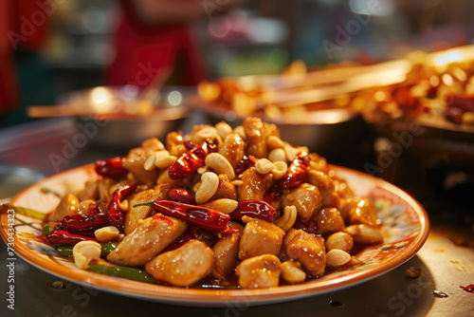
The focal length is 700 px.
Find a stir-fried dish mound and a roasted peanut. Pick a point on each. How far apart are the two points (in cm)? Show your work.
Stir-fried dish mound: at (214, 212), depth ≈ 39.1 cm
Roasted peanut: at (207, 187), depth ≈ 40.2 cm
Offset across the image ≈ 1.4 cm
Depth offset = 40.2 - 39.1 = 1.1 cm
Distance = sqrt(offset across the image^2 + depth offset^2) = sqrt(1.4^2 + 1.1^2) = 1.8 cm
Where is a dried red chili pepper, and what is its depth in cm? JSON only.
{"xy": [193, 214], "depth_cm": 39.1}
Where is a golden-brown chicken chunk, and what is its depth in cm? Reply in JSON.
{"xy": [147, 240], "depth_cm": 38.2}
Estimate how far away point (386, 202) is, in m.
0.472
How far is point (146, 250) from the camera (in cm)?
38.0
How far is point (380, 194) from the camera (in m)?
0.481
